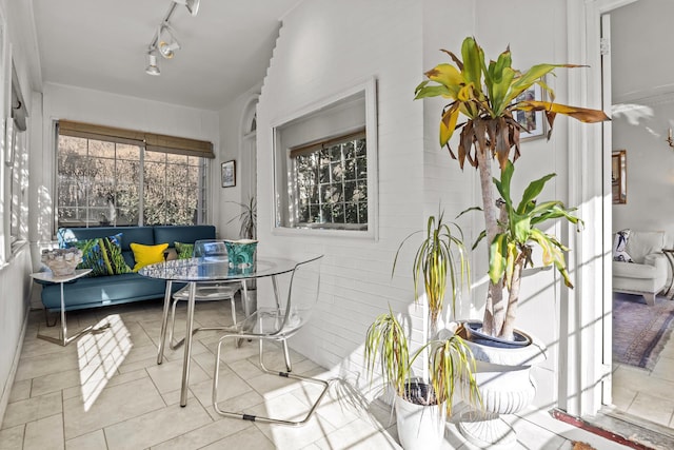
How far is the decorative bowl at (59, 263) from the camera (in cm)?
303.2
